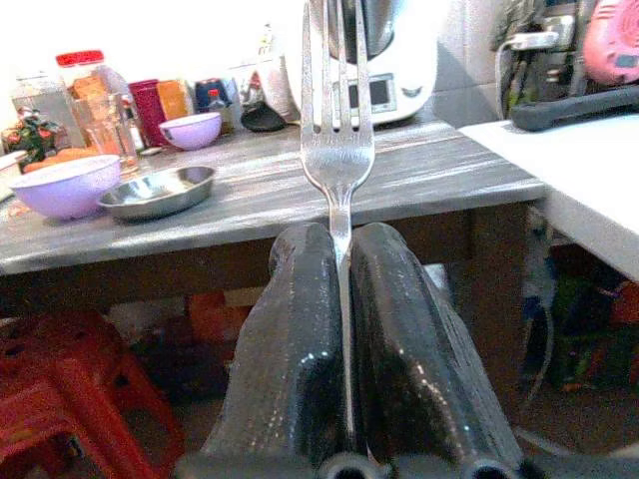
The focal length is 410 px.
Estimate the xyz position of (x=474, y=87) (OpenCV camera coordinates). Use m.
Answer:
(0.395, -0.377, 1.028)

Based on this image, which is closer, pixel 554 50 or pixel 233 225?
pixel 233 225

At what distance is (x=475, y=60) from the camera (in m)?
1.001

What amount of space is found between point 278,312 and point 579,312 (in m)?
1.019

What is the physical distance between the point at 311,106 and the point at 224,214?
362 millimetres

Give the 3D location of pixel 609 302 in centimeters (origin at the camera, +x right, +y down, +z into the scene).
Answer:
(60.3, 14.1, 83.9)

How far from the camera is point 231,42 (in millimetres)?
1004

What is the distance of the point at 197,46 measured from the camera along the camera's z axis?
3.312 ft

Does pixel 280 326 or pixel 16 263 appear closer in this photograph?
pixel 280 326

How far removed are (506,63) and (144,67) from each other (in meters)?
0.879

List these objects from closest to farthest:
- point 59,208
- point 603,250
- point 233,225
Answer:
point 603,250
point 233,225
point 59,208

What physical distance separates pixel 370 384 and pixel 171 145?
1037mm

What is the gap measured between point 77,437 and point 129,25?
92.1 cm

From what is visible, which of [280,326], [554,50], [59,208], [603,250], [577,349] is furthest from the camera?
[577,349]

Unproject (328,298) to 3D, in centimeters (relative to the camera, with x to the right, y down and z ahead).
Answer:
(0.1, 1.0, 6.6)

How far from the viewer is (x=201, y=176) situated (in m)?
0.573

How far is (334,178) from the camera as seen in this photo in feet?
0.392

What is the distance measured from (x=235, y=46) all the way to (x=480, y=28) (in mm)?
601

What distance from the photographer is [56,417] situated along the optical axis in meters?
0.691

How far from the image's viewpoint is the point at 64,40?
3.321 ft

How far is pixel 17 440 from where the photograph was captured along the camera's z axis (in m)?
0.663

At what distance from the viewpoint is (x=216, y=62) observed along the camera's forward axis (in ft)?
3.357
